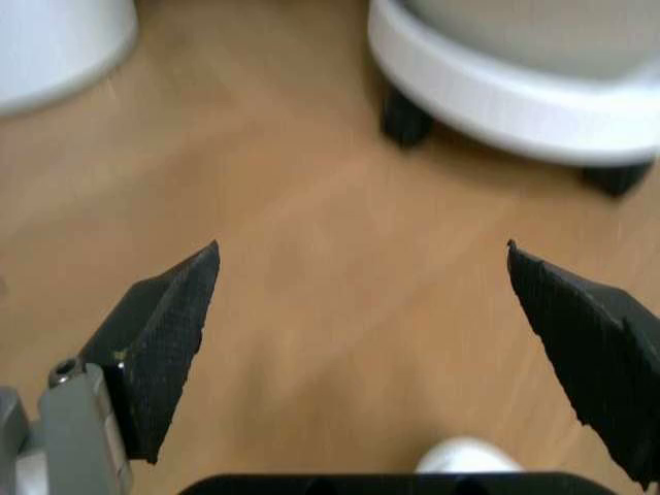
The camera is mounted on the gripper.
(1) Report the depth difference of pixel <339, 44> with respect to pixel <417, 274>.
Solution: around 255 mm
(2) Between pixel <604, 326> and pixel <243, 252>, how far is it?
Solution: around 321 mm
(3) Answer this for the image: pixel <411, 136> closer to the camera than pixel <604, 326>? (Y/N)
Solution: N
